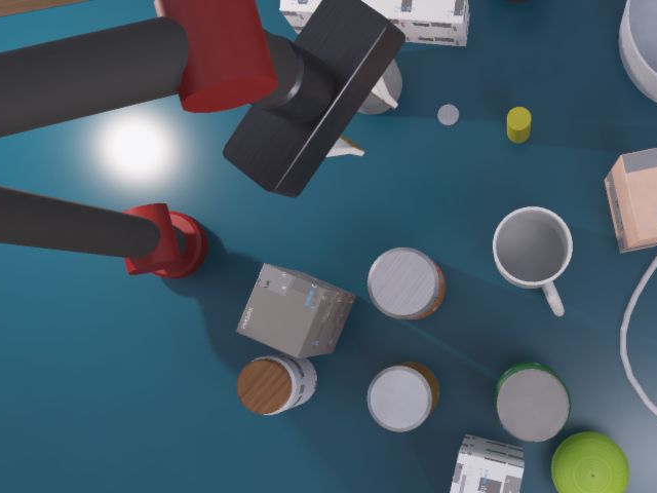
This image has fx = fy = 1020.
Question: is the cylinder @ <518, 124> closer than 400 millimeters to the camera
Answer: No

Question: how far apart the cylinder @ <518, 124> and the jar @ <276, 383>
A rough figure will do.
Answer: 368 millimeters

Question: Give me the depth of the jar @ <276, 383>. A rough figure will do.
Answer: 1023 millimeters

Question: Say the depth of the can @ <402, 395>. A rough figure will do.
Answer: 1020 millimeters

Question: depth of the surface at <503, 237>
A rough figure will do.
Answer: 1131 millimeters

